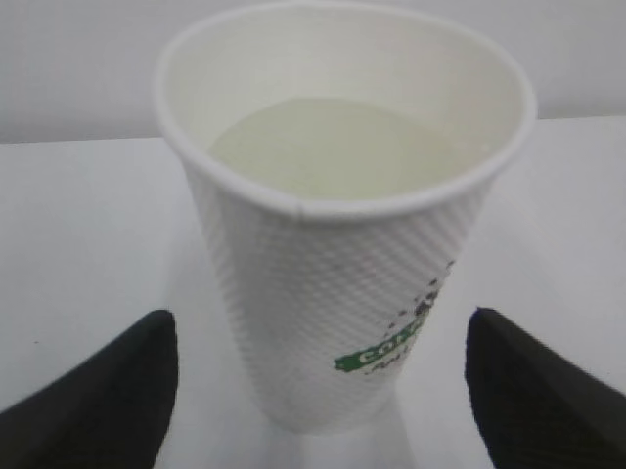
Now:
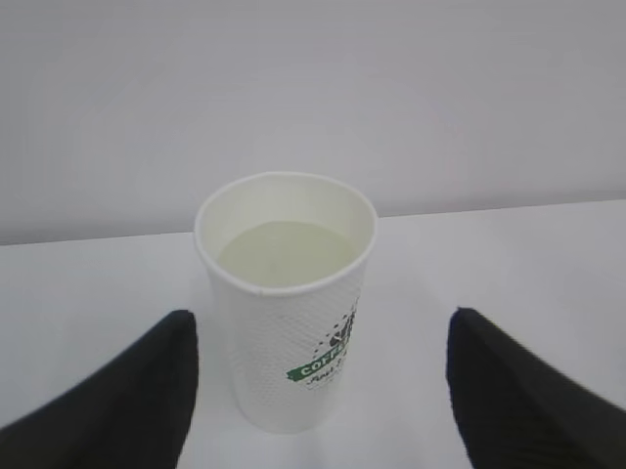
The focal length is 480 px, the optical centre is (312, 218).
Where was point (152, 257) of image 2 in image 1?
[130, 170]
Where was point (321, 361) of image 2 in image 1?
[395, 340]
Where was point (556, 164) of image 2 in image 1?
out of view
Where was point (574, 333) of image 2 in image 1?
out of view
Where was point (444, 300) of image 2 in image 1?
[538, 239]
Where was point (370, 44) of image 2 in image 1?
out of view
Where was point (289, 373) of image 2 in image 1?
[337, 361]
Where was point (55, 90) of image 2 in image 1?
out of view
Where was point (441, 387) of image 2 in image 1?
hidden
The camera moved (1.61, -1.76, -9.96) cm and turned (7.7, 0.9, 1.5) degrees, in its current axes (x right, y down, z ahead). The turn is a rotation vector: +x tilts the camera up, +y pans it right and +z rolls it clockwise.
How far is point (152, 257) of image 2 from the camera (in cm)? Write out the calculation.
Match in image 1: (130, 170)
Lens distortion: small
With the camera's turn undone = (130, 170) rotated by (-7.7, -0.9, -1.5) degrees = (122, 239)
Shift in x = 122 - 152 = -30 px
Pixels from centre = 122 - 312 = -190 px
Depth = (focal length * move right - pixels from centre * move ahead) / shift = (480 * 1.61 - (-190) * (-9.96)) / (-30) = (772.8 - 1892.4) / (-30) = -1119.6 / (-30) = 37.3 cm
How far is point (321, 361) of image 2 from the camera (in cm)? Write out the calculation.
Match in image 1: (395, 340)
Lens distortion: small
With the camera's turn undone = (395, 340) rotated by (-7.7, -0.9, -1.5) degrees = (395, 409)
Shift in x = 395 - 321 = 74 px
Pixels from centre = 395 - 312 = 83 px
Depth = (focal length * move right - pixels from centre * move ahead) / shift = (480 * 1.61 - 83 * (-9.96)) / 74 = (772.8 - (-826.68)) / 74 = 1599.48 / 74 = 21.6 cm
